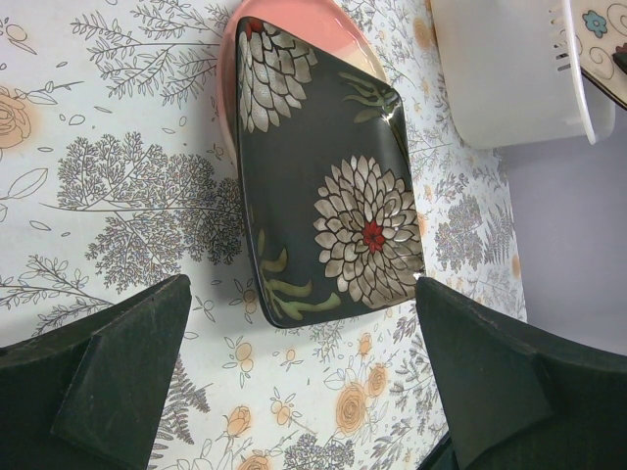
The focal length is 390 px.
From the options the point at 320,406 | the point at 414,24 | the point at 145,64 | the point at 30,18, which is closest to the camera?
the point at 30,18

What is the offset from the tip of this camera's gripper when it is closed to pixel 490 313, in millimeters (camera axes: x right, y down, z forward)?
(51, 2, -47)

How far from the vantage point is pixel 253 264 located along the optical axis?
0.694 ft

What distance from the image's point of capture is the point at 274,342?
27.4 centimetres

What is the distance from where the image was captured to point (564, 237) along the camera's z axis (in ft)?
2.111

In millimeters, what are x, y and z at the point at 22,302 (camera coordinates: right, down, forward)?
(-129, 29, 173)

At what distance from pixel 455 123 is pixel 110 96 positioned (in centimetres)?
43.8

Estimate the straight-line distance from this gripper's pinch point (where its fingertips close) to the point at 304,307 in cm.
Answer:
9.2

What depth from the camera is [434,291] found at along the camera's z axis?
129 millimetres

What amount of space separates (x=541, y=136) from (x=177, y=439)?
496 millimetres

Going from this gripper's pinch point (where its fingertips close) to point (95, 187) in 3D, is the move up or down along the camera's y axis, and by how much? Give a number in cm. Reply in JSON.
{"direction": "up", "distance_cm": 4.5}

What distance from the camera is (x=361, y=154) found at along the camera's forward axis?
33.0 cm

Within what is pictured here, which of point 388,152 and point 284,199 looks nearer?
point 284,199

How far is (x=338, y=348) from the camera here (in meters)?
0.321

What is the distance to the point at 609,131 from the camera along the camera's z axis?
0.559m

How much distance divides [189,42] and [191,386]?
0.698 feet

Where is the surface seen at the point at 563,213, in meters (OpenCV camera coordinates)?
(0.432, -0.041, 0.636)

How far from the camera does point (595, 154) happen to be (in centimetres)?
59.6

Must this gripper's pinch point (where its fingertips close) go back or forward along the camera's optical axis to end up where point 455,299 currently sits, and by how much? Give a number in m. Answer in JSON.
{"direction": "back", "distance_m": 0.034}

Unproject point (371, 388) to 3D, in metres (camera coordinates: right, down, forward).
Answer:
(0.060, 0.136, 0.347)

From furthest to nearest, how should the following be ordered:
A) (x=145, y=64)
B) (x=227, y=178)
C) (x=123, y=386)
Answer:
(x=227, y=178), (x=145, y=64), (x=123, y=386)

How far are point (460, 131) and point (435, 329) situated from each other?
45.5 cm

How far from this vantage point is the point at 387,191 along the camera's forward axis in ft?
1.137

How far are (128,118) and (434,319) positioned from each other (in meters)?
0.190

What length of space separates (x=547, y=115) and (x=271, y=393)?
412 millimetres

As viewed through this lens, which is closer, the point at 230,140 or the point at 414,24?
the point at 230,140

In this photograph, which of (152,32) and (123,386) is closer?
(123,386)
